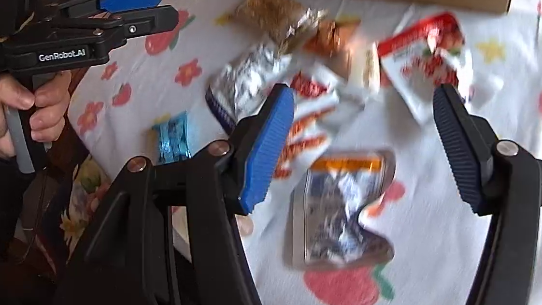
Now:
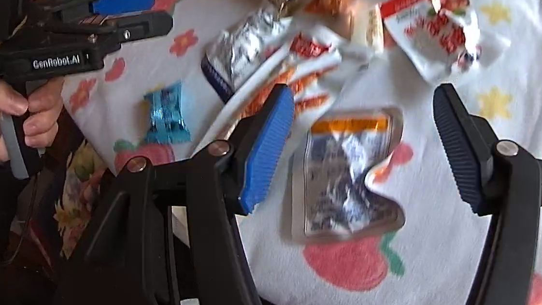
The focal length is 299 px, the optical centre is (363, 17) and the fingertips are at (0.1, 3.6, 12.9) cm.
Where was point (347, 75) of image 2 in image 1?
[343, 118]
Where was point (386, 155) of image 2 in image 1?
[379, 194]
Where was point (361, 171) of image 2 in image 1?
[355, 209]
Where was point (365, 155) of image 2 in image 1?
[359, 194]
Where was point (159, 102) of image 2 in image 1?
[167, 134]
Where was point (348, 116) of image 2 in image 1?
[344, 155]
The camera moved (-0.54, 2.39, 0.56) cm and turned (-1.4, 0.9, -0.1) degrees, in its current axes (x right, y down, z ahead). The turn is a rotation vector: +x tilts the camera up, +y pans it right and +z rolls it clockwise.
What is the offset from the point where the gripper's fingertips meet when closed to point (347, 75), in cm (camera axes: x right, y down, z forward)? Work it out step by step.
Match in image 1: (343, 118)
Lens distortion: too large to triangulate
Depth by eye ≈ 17.3 cm
Right of the camera = (x - centre x) · depth / focal length = (347 - 363) · 17.3 / 299 = -0.9 cm
Down from the camera = (y - centre y) · depth / focal length = (75 - 17) · 17.3 / 299 = 3.4 cm
Offset = (right, down, depth) - fingertips = (-0.9, 3.4, 17.3) - (0.1, 3.6, 12.9) = (-1.0, -0.2, 4.4) cm
Between the fingers? no
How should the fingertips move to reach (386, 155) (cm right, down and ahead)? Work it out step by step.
Match in image 1: (379, 194)
Lens distortion: too large to triangulate
Depth by eye ≈ 14.0 cm
Right of the camera ≈ 1.2 cm
Down from the camera ≈ 7.1 cm
Offset = (right, down, depth) - fingertips = (1.2, 7.1, 14.0) - (0.1, 3.6, 12.9) = (1.1, 3.5, 1.1) cm
Between the fingers? no
